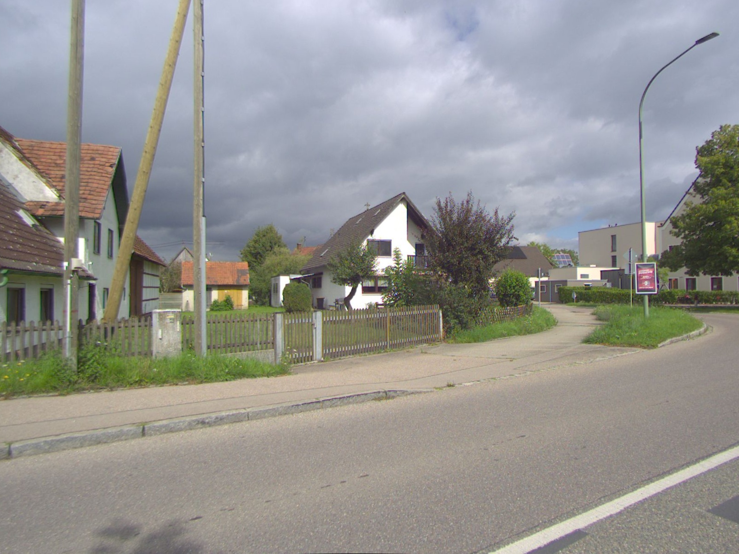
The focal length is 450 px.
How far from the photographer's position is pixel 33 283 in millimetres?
12387

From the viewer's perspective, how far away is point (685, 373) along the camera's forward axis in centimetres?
766

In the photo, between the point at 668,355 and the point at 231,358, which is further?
the point at 668,355

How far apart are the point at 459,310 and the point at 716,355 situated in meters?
7.41

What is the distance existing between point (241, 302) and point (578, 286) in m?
36.3

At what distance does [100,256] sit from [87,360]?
14.4 metres

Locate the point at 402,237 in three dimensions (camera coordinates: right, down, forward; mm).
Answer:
(2640, -3054, 36762)

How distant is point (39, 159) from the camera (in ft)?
58.2

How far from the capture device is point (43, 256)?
13.1m

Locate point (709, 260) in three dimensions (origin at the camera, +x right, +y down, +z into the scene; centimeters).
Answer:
(2077, -98, 2840)

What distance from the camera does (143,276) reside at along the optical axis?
2963 cm

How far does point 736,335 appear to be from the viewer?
12709mm

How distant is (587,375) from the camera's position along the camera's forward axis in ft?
25.0

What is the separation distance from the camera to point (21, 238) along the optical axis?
12.6 meters

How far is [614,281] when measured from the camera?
58672mm

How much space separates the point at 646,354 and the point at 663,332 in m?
3.66

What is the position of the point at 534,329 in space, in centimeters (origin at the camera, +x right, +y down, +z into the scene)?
(619, 190, 1722)

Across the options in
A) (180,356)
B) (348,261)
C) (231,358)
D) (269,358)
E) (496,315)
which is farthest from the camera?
(348,261)

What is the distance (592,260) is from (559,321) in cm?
5706

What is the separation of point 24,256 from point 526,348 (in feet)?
42.6

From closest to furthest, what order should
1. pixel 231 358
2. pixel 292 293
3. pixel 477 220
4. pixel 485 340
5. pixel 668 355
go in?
pixel 231 358
pixel 668 355
pixel 485 340
pixel 477 220
pixel 292 293

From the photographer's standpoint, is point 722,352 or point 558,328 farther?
point 558,328

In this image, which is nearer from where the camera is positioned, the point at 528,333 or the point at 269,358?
the point at 269,358
